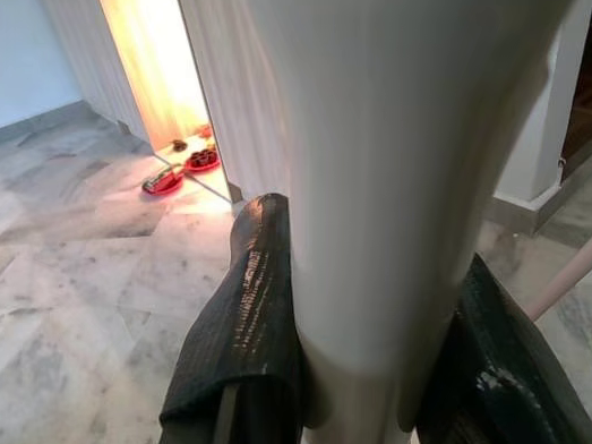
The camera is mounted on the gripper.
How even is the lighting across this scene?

Uneven, with a bright warm glow at upper left

in the picture how much farther away point (50, 299) is than the point at pixel (403, 159)

126 cm

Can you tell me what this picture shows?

A large, smooth white object fills the middle of the view between two dark gripper fingers, above a grey marble-look floor with small red items near a brightly lit opening.

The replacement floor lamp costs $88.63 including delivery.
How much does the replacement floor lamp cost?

It costs $88.63.

